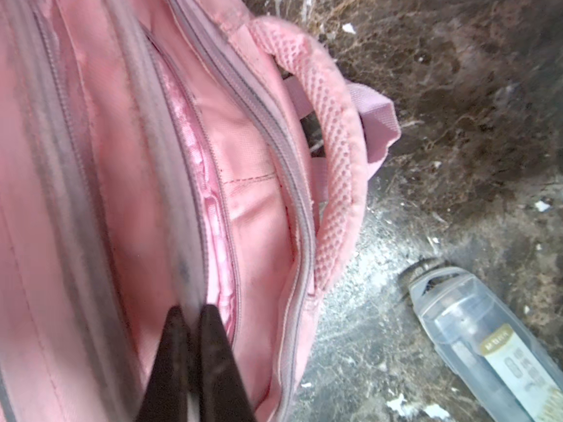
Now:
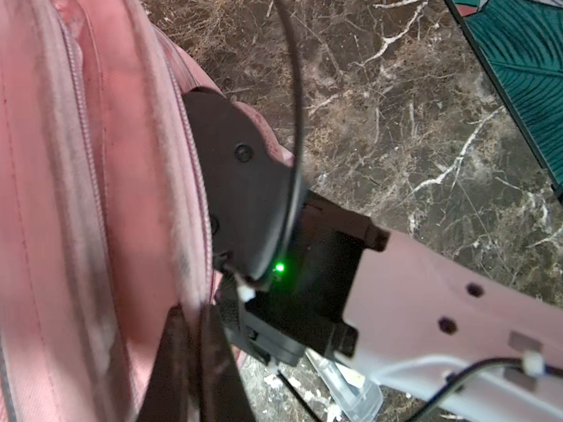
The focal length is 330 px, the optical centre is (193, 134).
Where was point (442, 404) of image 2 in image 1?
out of view
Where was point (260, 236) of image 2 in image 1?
moved
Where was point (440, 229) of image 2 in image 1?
out of view
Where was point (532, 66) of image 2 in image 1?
out of view
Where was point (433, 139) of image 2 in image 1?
out of view
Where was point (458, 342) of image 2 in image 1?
out of view
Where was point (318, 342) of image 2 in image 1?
moved
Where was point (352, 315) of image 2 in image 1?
out of view
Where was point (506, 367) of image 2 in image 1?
out of view
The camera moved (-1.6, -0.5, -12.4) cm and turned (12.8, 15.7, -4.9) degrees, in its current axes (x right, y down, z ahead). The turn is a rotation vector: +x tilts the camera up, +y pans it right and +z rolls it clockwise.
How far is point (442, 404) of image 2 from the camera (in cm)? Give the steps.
Same point in image 1: out of view, so can't triangulate
Estimated depth ≈ 12.4 cm
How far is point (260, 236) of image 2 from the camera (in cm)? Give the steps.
Same point in image 1: it moved, so can't triangulate
Estimated depth ≈ 11.4 cm
